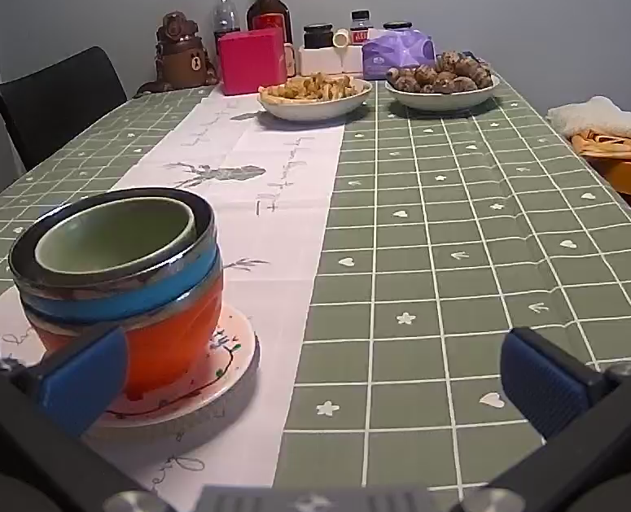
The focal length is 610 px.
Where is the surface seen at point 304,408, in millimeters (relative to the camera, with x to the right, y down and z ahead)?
(-7, 94, 370)

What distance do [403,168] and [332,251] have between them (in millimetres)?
219

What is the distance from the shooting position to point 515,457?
308mm

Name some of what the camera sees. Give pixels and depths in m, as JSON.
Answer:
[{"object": "table", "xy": [489, 225], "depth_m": 0.565}]

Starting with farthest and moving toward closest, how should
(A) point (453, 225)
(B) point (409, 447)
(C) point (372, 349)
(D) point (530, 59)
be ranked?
(D) point (530, 59) > (A) point (453, 225) > (C) point (372, 349) > (B) point (409, 447)

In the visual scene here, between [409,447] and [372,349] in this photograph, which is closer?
[409,447]

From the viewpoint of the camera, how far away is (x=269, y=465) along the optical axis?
328 millimetres

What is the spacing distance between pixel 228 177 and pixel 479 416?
1.655 ft

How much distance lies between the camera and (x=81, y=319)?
305 mm

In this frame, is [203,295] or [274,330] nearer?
[203,295]

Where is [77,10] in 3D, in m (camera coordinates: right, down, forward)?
(-0.598, -0.598, 1.352)

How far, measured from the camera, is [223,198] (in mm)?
692

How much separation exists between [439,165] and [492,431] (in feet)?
1.462

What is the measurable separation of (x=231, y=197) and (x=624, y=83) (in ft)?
3.768

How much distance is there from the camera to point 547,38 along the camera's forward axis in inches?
51.79

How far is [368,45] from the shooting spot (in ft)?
3.836

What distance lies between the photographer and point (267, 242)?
1.902ft

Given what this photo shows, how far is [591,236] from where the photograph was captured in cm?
51.2
